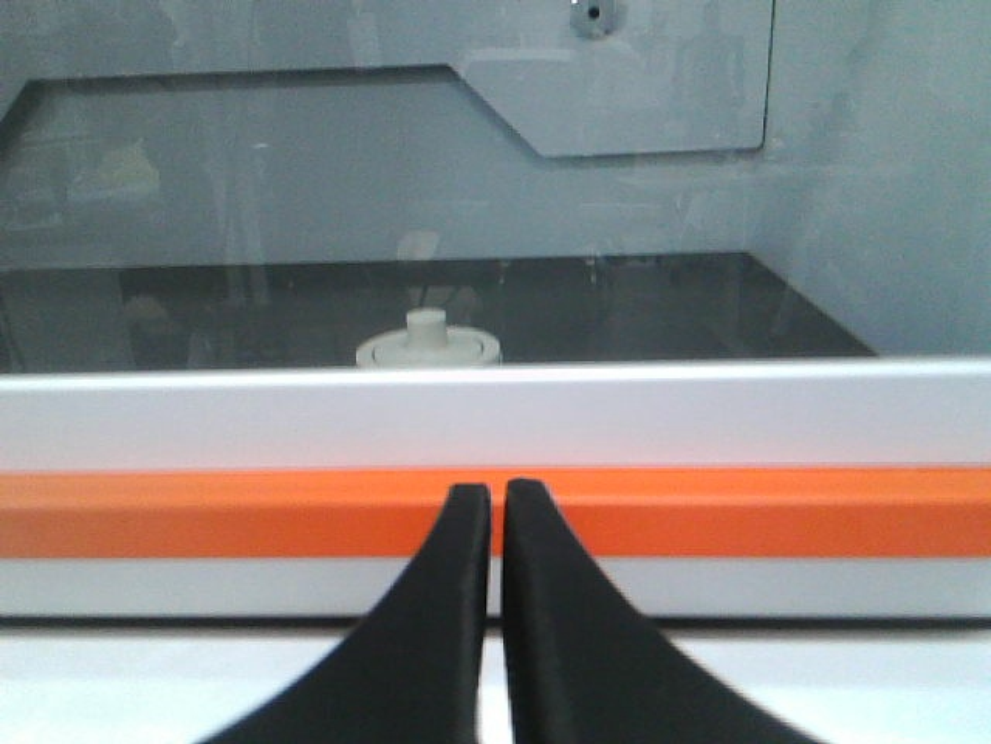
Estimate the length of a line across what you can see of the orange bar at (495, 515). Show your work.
True span ≈ 2.8 cm
Endpoints: (495, 470), (495, 549)
Span in pixels = 549 - 470 = 79 px
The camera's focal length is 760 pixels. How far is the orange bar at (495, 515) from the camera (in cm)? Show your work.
Distance = focal length × true span / span in pixels = 760 × 2.8 / 79 = 26.9 cm
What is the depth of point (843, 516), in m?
0.26
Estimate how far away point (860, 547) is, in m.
0.26
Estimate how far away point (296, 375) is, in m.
0.27
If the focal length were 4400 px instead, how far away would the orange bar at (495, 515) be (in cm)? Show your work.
Distance = focal length × true span / span in pixels = 4400 × 2.8 / 79 = 155.9 cm
